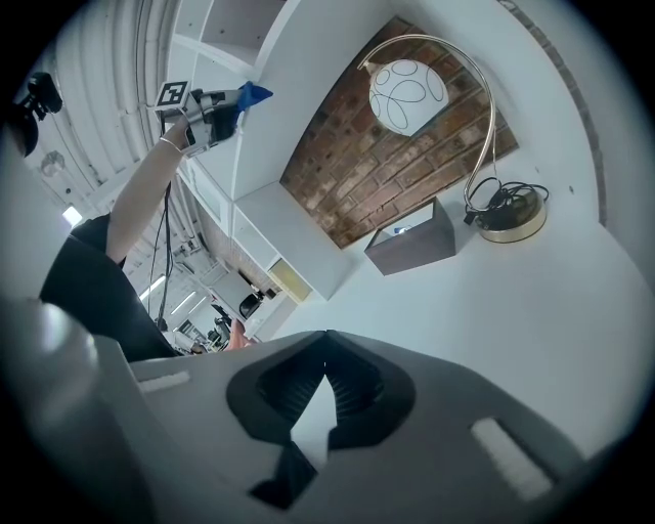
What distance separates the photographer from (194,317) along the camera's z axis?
12.861ft

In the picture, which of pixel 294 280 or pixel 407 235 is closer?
pixel 407 235

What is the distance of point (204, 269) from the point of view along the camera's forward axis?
3.566 meters

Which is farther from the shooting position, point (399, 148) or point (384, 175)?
point (384, 175)

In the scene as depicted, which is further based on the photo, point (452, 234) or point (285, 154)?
point (285, 154)

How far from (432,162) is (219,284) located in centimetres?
301.0

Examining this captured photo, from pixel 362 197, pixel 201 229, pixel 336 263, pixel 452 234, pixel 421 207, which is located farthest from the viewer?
pixel 201 229

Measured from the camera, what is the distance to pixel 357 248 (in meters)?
0.634

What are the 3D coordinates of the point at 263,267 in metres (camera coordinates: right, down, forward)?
(-0.326, 0.040, 0.749)

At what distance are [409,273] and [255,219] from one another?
20.70 inches

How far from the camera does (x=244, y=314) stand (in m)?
2.369

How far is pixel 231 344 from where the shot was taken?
2.111m

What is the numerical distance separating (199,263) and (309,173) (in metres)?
4.354

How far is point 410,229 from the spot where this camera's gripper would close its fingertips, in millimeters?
292

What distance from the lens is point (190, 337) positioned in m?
3.678

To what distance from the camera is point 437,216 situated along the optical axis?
0.863ft

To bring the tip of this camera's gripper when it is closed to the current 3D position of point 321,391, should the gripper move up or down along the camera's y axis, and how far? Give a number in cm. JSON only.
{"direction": "down", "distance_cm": 21.3}

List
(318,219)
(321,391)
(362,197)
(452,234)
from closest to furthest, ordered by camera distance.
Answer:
(321,391) → (452,234) → (362,197) → (318,219)

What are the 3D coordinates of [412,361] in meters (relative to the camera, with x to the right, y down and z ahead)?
(0.042, 0.050, 0.062)

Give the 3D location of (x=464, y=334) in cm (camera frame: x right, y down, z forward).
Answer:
(18.8, 10.3, 16.1)

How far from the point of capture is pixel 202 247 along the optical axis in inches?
121.70

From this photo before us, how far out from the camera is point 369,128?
1.262 feet

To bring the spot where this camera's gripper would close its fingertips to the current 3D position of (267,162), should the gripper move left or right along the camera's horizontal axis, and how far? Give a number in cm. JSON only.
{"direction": "left", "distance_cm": 19.4}

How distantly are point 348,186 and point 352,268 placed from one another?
329mm

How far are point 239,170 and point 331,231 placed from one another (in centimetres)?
49.6

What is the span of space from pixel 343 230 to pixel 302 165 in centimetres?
34.8

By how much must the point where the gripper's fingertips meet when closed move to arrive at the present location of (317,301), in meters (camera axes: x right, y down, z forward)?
(-0.036, 0.126, 0.541)
